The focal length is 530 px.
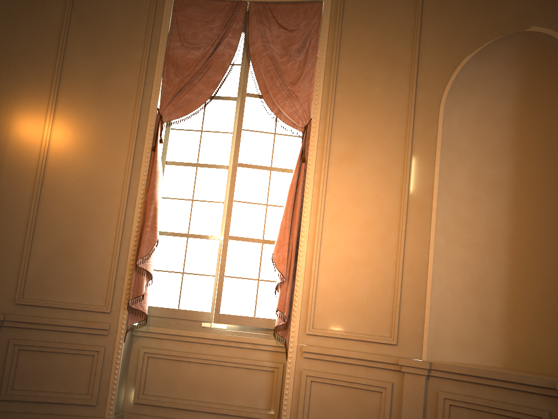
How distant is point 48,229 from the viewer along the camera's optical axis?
4.22 meters

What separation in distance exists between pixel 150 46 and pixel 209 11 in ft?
1.94

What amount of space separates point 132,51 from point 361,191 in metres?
2.27

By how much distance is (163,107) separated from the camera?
4544 mm

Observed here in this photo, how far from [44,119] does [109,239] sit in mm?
1083

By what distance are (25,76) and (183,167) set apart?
1406 mm

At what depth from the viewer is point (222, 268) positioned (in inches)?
171

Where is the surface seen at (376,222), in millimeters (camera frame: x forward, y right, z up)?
(3948, 727, -97)

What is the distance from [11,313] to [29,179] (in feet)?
3.41

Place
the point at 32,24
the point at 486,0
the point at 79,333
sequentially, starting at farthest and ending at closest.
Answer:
1. the point at 32,24
2. the point at 79,333
3. the point at 486,0

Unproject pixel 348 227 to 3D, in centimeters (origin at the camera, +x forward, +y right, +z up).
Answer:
(404, 53, -14)

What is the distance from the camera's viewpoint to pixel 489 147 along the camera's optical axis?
397 centimetres

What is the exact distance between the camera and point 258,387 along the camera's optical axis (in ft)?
13.9

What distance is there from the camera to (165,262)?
453 centimetres

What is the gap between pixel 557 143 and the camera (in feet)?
12.0

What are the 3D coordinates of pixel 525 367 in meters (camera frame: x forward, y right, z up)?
(3.52, 1.68, -1.07)

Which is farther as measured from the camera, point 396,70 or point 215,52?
point 215,52

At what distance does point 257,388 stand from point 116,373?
1.11m

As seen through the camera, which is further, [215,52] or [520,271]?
[215,52]

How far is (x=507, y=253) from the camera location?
12.4ft

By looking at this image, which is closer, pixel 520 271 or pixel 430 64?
pixel 520 271

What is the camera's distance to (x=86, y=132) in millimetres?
4416

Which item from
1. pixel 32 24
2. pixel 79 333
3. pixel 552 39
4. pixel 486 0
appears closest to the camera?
pixel 552 39
